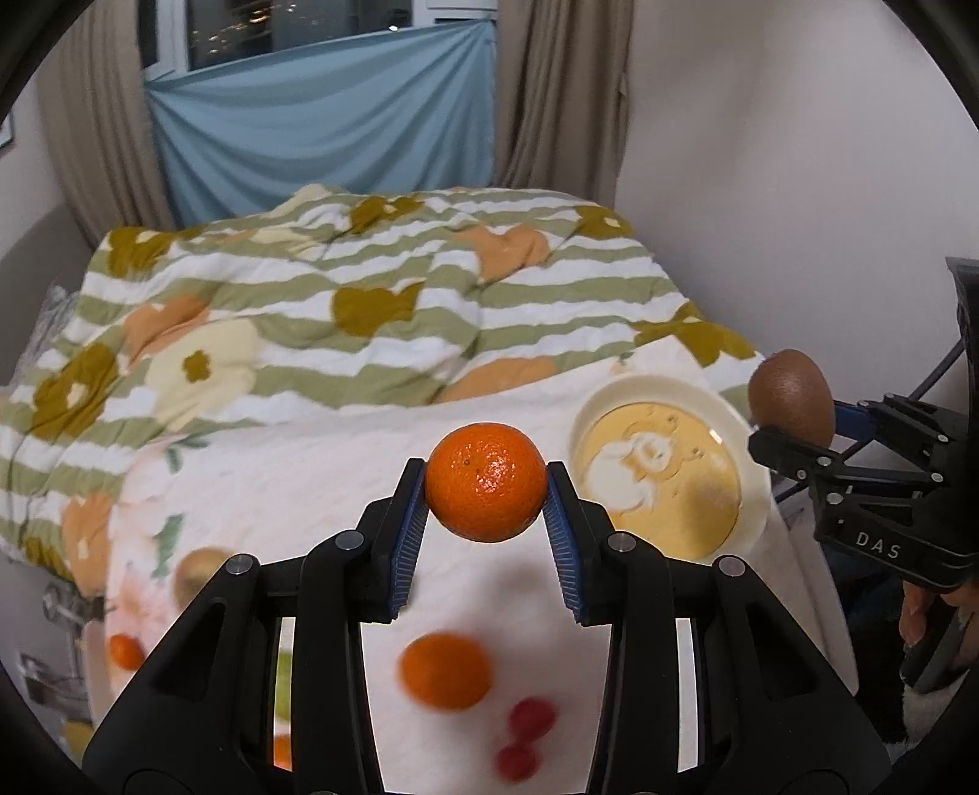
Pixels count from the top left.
the tangerine located at (485, 482) measured width (inches): 1.4
nearest to cam (the tangerine located at (485, 482)|the white floral cloth located at (294, 465)): tangerine
line length the cream plate located at (756, 490) to the kiwi located at (791, 398) (inches): 7.3
